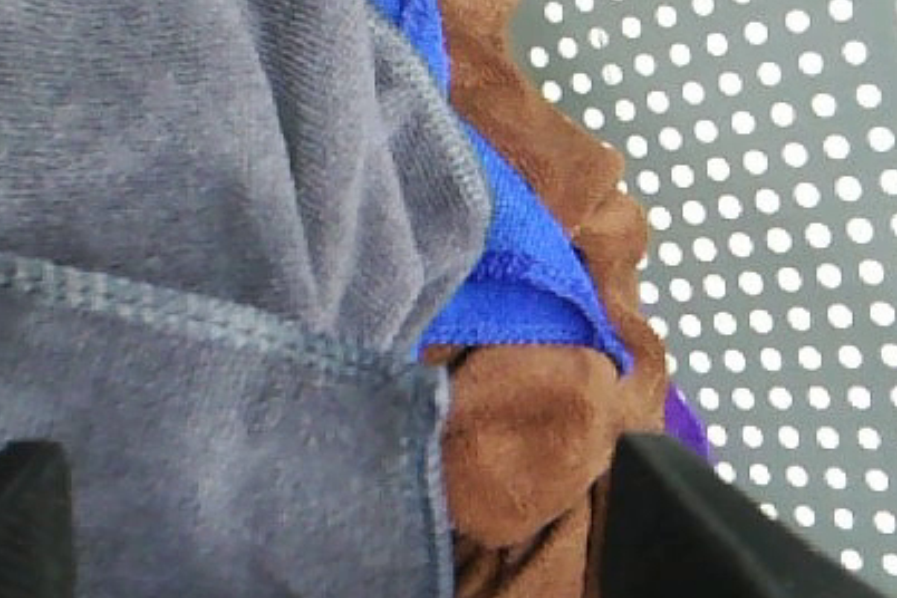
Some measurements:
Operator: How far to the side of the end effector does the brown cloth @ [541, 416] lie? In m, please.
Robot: Close to 0.045 m right.
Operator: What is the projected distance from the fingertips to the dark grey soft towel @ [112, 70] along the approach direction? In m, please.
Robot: Roughly 0.071 m ahead of the tips.
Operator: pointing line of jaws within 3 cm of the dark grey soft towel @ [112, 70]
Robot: no
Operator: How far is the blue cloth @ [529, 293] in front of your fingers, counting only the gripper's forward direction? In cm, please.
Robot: Estimated 10.7 cm.
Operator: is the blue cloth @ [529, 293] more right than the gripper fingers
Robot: yes
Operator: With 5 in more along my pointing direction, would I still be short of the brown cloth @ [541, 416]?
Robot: no
